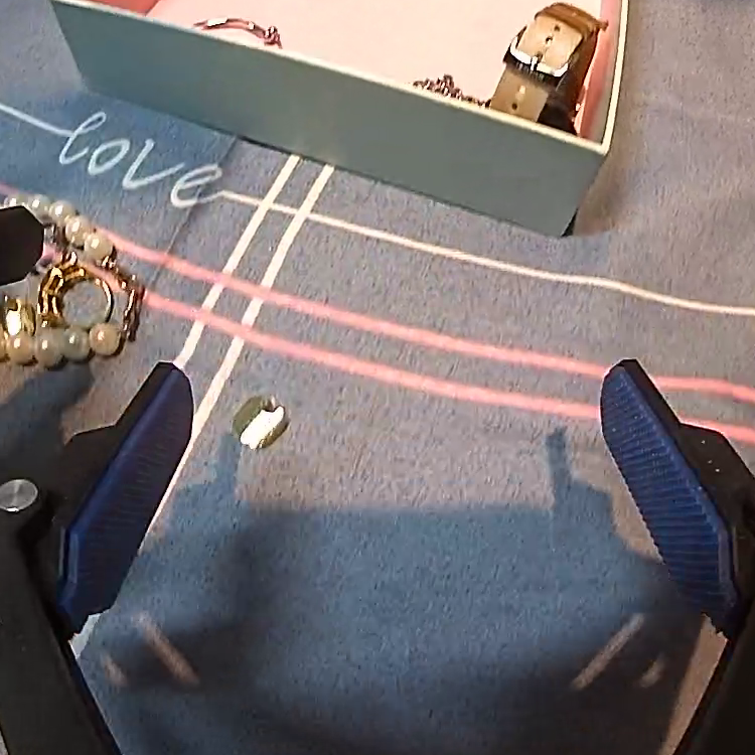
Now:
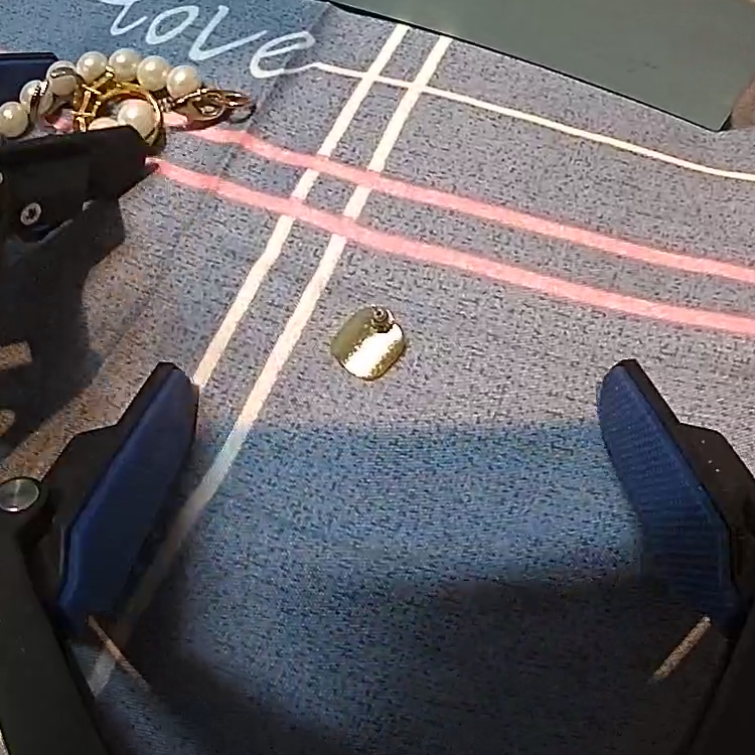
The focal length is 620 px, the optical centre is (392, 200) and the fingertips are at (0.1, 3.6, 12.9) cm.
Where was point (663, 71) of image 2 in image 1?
[505, 195]
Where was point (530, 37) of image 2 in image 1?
[395, 169]
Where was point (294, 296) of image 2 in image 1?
[205, 384]
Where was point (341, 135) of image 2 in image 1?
[241, 256]
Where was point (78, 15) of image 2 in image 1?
[32, 144]
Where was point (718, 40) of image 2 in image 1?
[546, 171]
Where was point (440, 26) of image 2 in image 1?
[326, 156]
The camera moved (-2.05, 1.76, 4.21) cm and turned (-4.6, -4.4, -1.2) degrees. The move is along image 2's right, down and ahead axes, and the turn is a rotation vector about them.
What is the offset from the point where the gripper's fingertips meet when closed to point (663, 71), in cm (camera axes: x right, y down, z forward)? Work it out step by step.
Match in image 1: (505, 195)
Lens distortion: too large to triangulate
Depth by eye ≈ 14.9 cm
Right of the camera ≈ 7.1 cm
Down from the camera ≈ -3.4 cm
From the fingertips = (right, down, depth) − fingertips = (7.1, -3.4, 14.9) − (0.1, 3.6, 12.9) = (7.0, -7.0, 2.0) cm
Between the fingers? no
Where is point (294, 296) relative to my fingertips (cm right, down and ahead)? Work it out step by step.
Match in image 1: (205, 384)
Lens distortion: too large to triangulate
Depth by eye ≈ 13.2 cm
Right of the camera = (x − centre x) × depth / focal length = (294 − 392) × 13.2 / 620 = -2.1 cm
Down from the camera = (y − centre y) × depth / focal length = (296 − 200) × 13.2 / 620 = 2.0 cm
From the fingertips = (right, down, depth) − fingertips = (-2.1, 2.0, 13.2) − (0.1, 3.6, 12.9) = (-2.2, -1.6, 0.3) cm
Between the fingers? maybe
